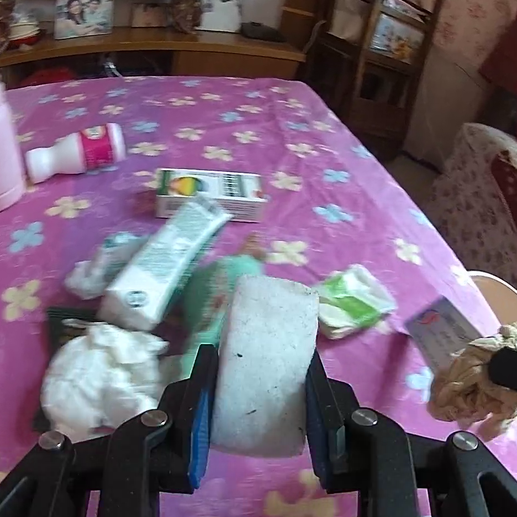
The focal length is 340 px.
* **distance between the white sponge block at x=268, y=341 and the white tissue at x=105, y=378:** 12 cm.
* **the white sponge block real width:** 3 cm.
